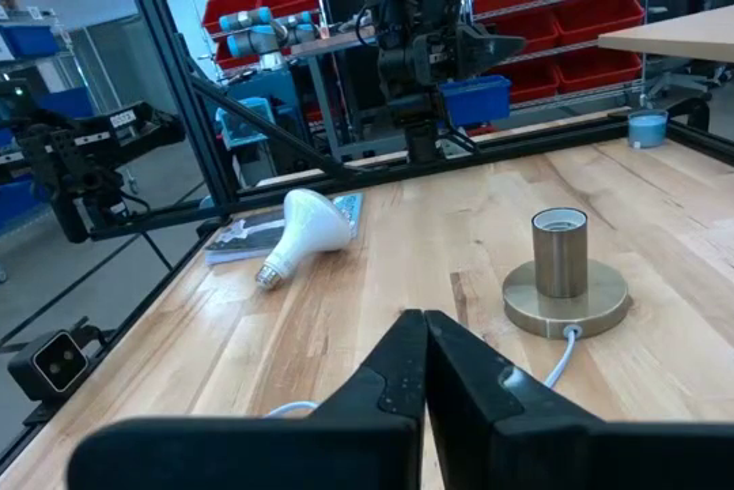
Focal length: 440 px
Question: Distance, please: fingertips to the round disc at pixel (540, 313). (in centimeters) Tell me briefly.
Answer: 24.3 cm from the fingertips.

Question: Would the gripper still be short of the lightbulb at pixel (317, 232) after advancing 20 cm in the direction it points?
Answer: Yes.

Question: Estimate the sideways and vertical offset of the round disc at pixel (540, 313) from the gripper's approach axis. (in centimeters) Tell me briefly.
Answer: Move the gripper 10.5 cm right and 10.4 cm down.

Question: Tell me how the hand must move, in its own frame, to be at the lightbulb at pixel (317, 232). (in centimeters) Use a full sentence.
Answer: Move the gripper 8.4 cm left, 10.0 cm down and 37.1 cm forward.

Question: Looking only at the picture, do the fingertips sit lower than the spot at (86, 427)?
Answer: No.

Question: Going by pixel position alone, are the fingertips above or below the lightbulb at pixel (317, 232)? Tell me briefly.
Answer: In the photo, the fingertips are below the lightbulb at pixel (317, 232).

